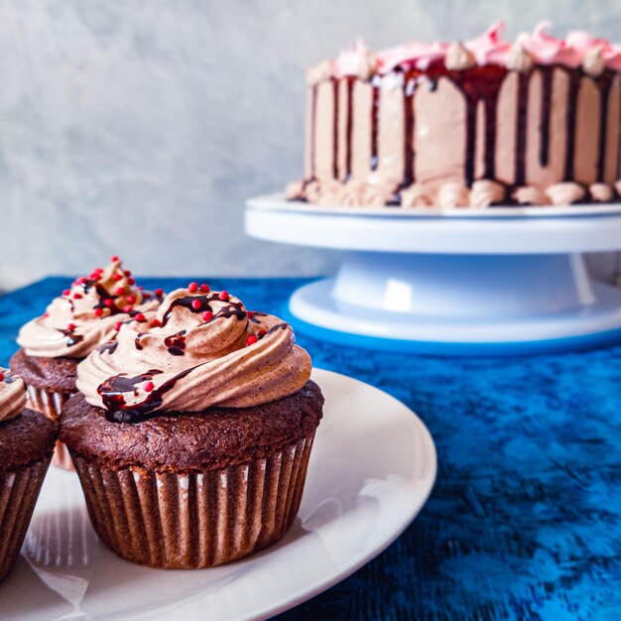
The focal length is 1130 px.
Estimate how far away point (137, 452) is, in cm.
30.3
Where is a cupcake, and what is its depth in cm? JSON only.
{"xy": [193, 432], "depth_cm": 30.3}
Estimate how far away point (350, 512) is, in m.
0.310
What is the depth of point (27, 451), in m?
0.298
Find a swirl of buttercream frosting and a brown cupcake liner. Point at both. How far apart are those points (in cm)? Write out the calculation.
Swirl of buttercream frosting: at (194, 359), depth ≈ 31.6 cm
Brown cupcake liner: at (194, 509), depth ≈ 31.1 cm
Difference across the image ≈ 4.1 cm
Depth difference = 31.6 - 31.1 = 0.5 cm
Straight-line distance = √(difference across the image² + depth difference²) = √(4.1² + 0.5²) = 4.1 cm
